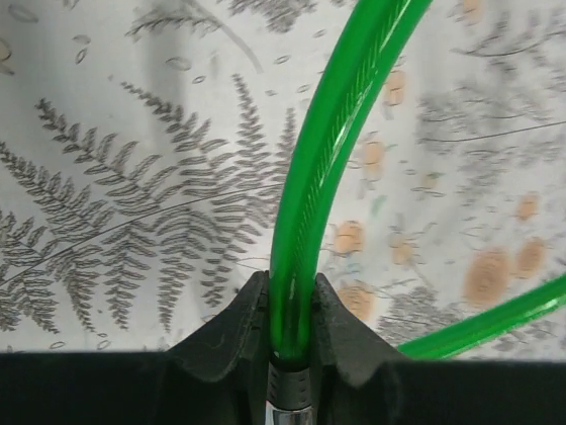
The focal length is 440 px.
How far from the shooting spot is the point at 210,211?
18.6cm

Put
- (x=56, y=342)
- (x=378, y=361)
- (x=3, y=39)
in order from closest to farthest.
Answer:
(x=378, y=361), (x=3, y=39), (x=56, y=342)

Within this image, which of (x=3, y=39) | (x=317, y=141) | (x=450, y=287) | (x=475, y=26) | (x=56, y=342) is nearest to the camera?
(x=317, y=141)

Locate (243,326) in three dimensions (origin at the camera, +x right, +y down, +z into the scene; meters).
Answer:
(-0.009, 0.025, 0.094)

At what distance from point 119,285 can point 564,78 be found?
0.922 ft

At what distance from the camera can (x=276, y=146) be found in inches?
7.57

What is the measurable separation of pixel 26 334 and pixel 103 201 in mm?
58

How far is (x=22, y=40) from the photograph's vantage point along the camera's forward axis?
146mm

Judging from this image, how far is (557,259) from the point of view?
0.994 feet

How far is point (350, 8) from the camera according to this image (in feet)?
0.64

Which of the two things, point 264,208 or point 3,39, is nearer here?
point 3,39

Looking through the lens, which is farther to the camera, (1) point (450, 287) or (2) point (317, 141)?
(1) point (450, 287)

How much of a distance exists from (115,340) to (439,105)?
0.19 metres

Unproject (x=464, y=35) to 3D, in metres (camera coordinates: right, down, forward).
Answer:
(0.094, -0.092, 0.225)

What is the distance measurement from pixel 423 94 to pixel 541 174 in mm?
114

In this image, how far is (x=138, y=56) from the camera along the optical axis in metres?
0.16

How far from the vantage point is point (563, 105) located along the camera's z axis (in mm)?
271

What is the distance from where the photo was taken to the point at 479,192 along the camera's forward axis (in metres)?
0.25

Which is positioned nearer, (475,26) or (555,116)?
(475,26)

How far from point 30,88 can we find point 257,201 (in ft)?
0.31

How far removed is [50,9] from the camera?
14.8 cm

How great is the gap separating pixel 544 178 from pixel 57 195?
279 mm

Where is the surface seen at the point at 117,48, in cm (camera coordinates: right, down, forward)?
(-5.9, -5.9, 15.8)
